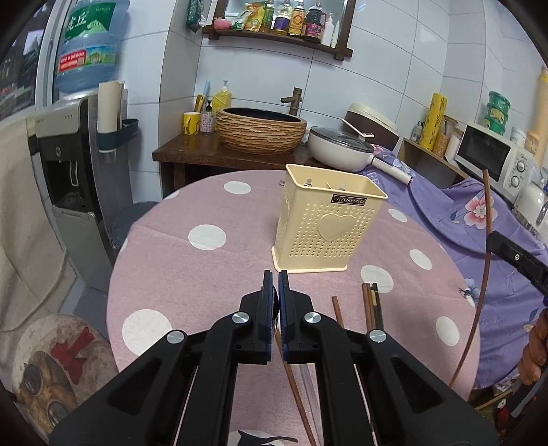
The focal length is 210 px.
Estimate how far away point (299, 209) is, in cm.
25.7
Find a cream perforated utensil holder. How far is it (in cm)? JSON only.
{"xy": [328, 209], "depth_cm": 26.3}
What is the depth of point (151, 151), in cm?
72.3
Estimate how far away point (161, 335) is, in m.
0.20
